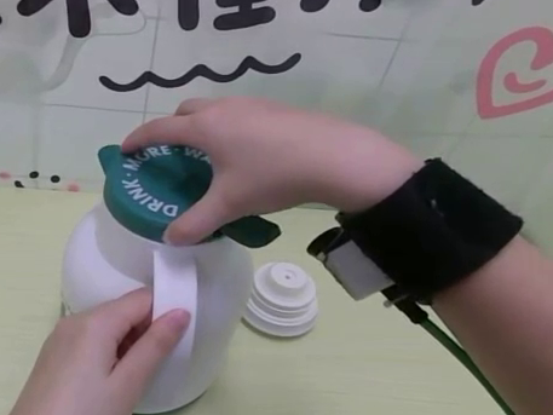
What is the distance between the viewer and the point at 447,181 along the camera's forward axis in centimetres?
29.4

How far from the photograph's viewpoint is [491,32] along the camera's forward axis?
61.7 cm

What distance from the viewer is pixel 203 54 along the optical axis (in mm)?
570

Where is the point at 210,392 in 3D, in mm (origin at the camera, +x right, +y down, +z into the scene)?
(-60, 183, 530)

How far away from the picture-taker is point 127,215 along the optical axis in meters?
0.349

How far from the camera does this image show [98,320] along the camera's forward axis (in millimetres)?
310

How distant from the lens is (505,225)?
298 mm

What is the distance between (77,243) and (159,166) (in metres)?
0.094

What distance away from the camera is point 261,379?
558 mm

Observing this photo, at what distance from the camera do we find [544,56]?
2.134 feet

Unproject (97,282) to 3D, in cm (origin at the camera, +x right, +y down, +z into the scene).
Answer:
(-11.9, 5.7, 37.9)

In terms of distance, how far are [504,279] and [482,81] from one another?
42.9cm

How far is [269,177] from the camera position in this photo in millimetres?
312

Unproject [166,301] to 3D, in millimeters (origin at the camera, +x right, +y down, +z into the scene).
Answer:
(-64, 61, 339)
